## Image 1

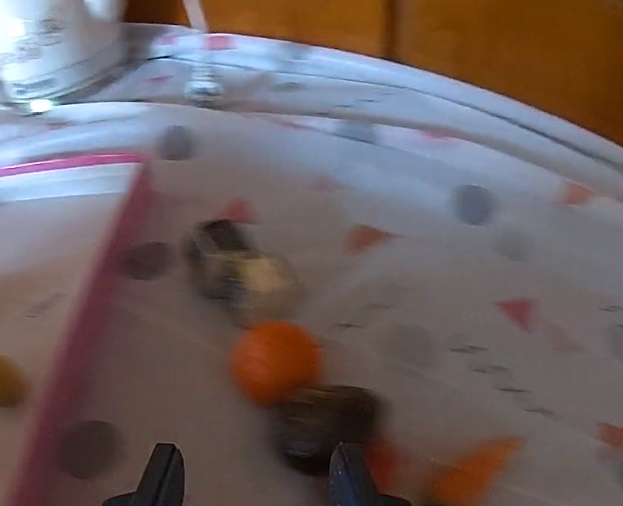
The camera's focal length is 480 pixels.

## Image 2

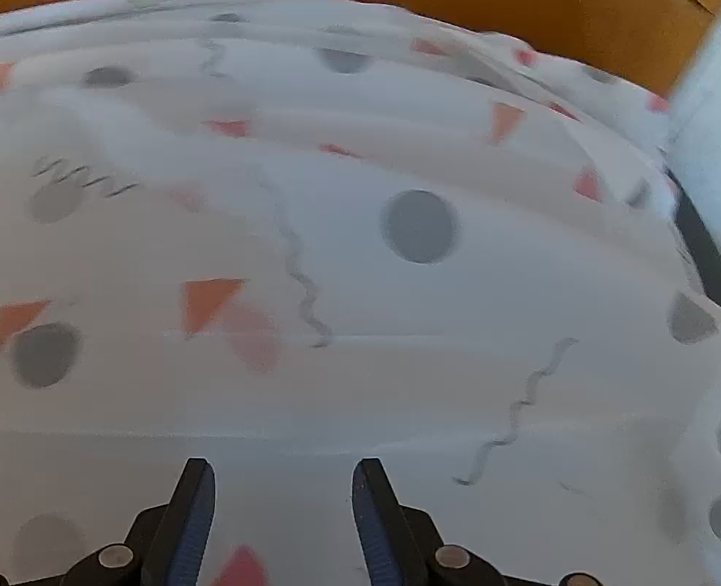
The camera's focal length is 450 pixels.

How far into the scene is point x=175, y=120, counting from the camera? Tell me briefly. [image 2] Roughly 20.4cm from the viewpoint.
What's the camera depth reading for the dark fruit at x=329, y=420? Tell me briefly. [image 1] Roughly 17.6cm from the viewpoint.
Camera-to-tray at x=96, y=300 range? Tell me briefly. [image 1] Depth: 23.5cm.
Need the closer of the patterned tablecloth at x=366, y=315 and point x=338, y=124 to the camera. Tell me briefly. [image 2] It looks like the patterned tablecloth at x=366, y=315 is nearer.
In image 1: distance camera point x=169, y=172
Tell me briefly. That's 34.4cm.
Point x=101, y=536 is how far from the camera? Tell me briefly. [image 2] Approximately 11.8cm.
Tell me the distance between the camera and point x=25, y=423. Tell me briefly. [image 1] It's roughly 19.6cm from the lens.
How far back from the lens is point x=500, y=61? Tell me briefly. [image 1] Roughly 39.4cm.
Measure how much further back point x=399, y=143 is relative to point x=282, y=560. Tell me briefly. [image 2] Looks like 11.6cm.
